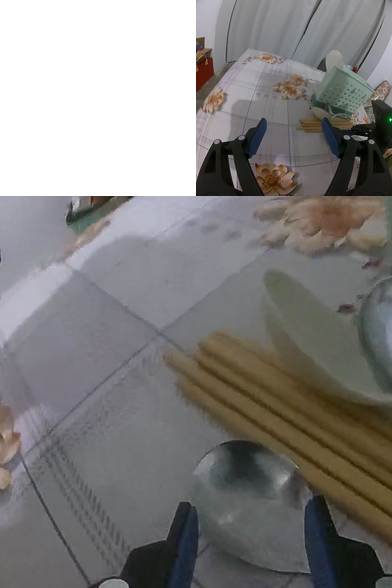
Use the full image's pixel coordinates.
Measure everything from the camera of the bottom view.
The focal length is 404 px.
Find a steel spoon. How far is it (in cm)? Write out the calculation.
Pixel: (253, 500)
Opposite edges: (249, 563), (254, 442)
Span in pixels = sqrt((254 - 249)^2 + (563 - 442)^2) = 121 px
Actual span: about 4.1 cm
Depth = focal length * actual span / span in pixels = 404 * 4.1 / 121 = 13.7 cm
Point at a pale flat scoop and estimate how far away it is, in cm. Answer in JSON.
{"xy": [305, 336], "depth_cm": 13.6}
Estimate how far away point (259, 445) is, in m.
0.138
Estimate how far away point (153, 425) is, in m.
0.174
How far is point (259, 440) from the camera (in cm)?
15.2
